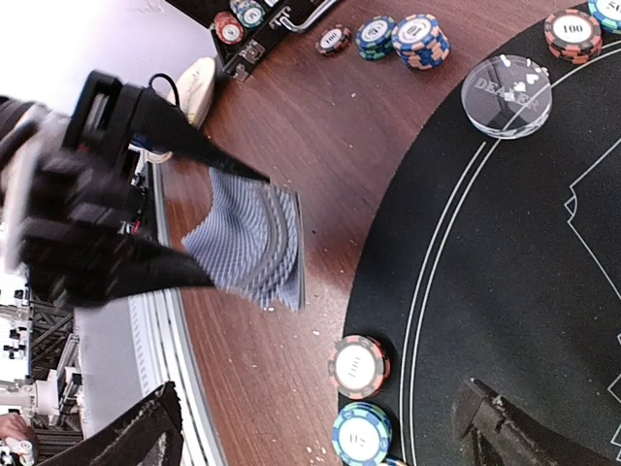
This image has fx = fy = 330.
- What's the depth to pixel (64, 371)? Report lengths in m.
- 0.664 m
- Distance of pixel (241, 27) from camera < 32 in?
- yes
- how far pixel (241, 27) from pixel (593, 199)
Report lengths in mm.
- 499 mm
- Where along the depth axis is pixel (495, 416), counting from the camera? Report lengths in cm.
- 6.8 cm
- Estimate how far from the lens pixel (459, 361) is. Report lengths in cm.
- 15.7 cm
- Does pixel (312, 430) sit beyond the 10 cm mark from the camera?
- yes
